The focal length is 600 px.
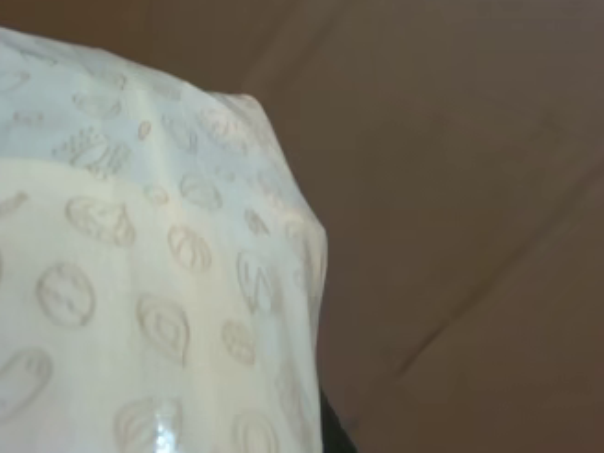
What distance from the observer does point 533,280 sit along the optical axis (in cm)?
28.0

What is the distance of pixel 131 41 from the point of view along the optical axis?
25.5 centimetres

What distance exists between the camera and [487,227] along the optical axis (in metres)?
0.28

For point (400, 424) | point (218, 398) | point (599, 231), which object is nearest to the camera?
point (218, 398)

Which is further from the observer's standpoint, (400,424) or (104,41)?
(400,424)

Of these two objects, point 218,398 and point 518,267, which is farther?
point 518,267

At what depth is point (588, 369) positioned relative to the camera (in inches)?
11.42

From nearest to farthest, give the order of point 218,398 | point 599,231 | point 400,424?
point 218,398, point 599,231, point 400,424

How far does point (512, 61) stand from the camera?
0.26m

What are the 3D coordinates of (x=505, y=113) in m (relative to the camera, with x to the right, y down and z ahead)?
(0.086, -0.049, 0.263)

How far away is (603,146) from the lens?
0.873 feet

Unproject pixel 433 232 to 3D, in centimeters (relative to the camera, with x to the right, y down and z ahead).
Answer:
(5.8, 0.2, 27.5)

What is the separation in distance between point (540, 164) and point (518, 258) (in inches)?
1.67

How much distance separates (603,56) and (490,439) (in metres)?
0.18

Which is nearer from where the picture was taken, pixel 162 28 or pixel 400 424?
pixel 162 28

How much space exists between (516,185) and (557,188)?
0.02 metres

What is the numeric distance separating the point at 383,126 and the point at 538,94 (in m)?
0.07

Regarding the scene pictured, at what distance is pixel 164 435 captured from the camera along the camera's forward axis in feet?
0.20

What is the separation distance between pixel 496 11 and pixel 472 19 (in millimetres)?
10

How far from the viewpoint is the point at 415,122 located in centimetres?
26.4

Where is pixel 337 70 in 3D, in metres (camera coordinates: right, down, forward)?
(0.015, -0.068, 0.259)

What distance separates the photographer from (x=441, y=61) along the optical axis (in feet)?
0.84
